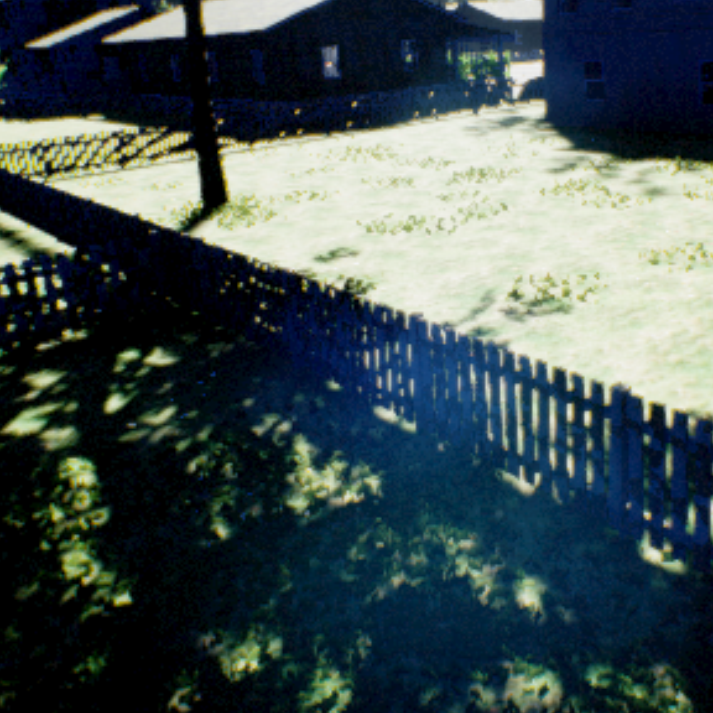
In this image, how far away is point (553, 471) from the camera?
6.96 m

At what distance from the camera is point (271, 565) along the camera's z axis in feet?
22.3

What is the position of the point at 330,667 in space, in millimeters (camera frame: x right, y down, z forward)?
(-136, 2019, 5714)

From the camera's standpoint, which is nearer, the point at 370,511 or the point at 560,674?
the point at 560,674

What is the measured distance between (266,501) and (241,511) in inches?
9.4

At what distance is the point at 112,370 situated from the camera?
35.9 ft

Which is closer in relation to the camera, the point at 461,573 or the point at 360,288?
the point at 461,573

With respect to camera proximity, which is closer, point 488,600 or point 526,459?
point 488,600

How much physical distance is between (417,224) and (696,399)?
930 cm

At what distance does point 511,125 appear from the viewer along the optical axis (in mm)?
31460

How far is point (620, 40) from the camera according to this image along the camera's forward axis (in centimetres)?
2666

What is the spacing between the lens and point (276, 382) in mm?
10029

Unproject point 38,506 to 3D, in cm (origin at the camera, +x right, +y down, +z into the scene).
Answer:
(-285, 130, 795)

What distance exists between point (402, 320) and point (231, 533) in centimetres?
253

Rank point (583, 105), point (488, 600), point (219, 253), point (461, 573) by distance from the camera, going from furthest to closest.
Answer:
point (583, 105) → point (219, 253) → point (461, 573) → point (488, 600)

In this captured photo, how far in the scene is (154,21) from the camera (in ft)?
169

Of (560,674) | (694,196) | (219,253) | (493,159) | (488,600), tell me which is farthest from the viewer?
(493,159)

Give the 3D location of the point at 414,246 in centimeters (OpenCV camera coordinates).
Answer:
(115, -215, 1523)

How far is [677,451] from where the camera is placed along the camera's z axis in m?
5.72

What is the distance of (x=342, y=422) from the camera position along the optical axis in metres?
8.88

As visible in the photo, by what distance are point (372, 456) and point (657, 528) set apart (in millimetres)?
2952

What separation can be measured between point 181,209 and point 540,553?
52.7 ft

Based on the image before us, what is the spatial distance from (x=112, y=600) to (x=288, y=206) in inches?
560
